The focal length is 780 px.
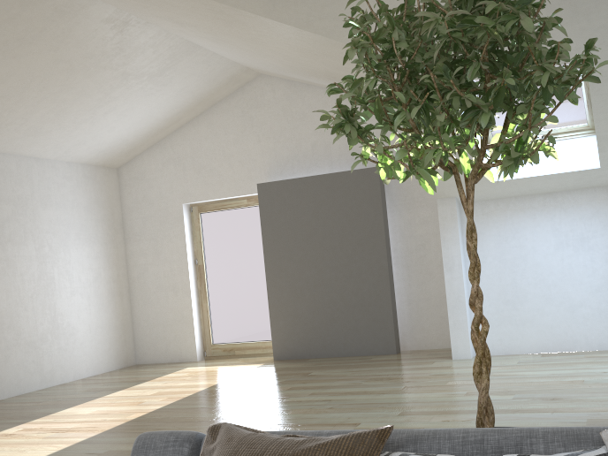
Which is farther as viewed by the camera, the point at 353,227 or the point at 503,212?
the point at 353,227

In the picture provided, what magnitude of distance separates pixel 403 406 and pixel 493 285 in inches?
111

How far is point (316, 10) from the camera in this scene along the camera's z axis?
5.61 metres

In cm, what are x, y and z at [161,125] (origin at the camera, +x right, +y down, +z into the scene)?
(-187, -135, 1037)

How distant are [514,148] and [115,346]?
914 cm

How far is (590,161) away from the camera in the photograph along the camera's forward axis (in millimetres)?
7586

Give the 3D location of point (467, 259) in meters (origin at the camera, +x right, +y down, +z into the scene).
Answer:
(1.76, 0.34, 8.40)

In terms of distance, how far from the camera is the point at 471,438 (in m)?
1.87

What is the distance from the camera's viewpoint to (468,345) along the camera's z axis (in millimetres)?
8219

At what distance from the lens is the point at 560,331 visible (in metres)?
8.04

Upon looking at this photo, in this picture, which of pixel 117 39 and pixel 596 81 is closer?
pixel 596 81

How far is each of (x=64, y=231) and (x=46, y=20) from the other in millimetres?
3480

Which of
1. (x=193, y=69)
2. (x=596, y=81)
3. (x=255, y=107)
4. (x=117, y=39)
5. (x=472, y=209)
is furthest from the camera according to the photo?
(x=255, y=107)

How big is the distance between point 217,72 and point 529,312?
4.64 m

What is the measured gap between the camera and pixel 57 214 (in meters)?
9.80

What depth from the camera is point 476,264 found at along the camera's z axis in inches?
91.1

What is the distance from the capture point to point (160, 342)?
35.5 feet

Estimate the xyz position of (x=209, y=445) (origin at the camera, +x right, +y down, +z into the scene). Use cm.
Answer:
(-25, 58, 208)

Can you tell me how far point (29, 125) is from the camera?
344 inches

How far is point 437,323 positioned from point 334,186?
206 centimetres

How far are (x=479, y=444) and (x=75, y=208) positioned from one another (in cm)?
898

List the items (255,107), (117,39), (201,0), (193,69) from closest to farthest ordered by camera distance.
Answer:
(201,0) → (117,39) → (193,69) → (255,107)

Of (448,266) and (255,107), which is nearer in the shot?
(448,266)
